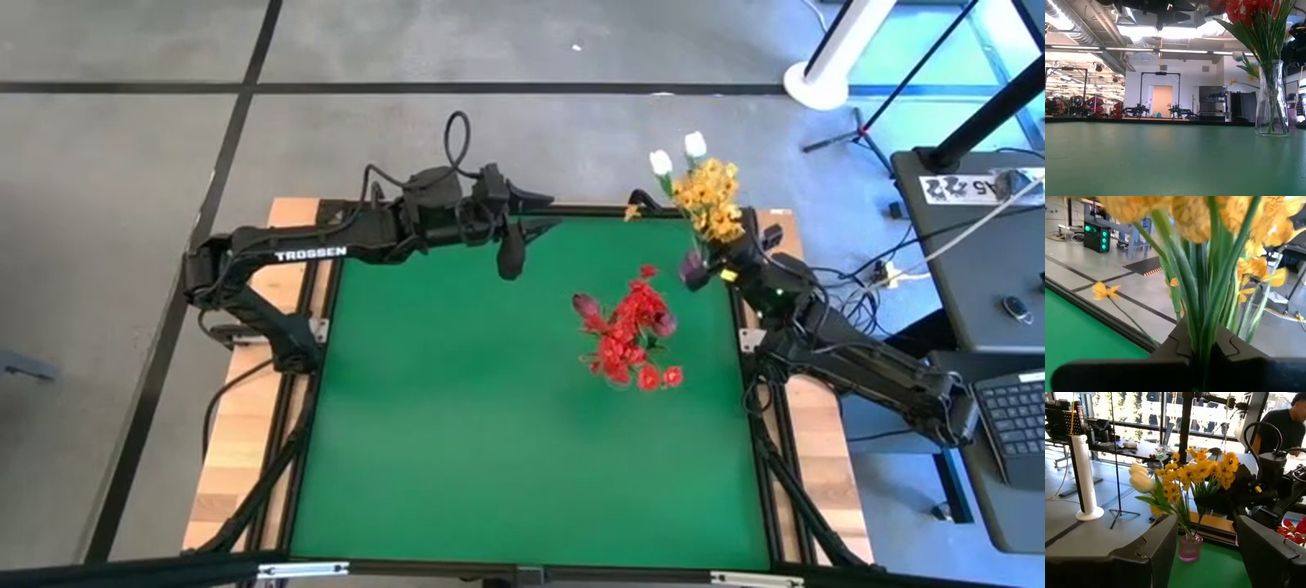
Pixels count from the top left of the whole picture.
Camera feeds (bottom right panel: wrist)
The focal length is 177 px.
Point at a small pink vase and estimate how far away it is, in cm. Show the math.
Position in the image: (1190, 547)
Endpoints: (1188, 561), (1192, 532)
Size in the image = sqrt((1192 - 1188)^2 + (561 - 532)^2) = 29 px
Actual size: about 8.8 cm
Distance = focal length * actual size / size in the image = 177 * 8.8 / 29 = 53.7 cm
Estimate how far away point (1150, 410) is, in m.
3.093
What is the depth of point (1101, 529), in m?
1.832
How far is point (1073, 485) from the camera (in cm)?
261.5
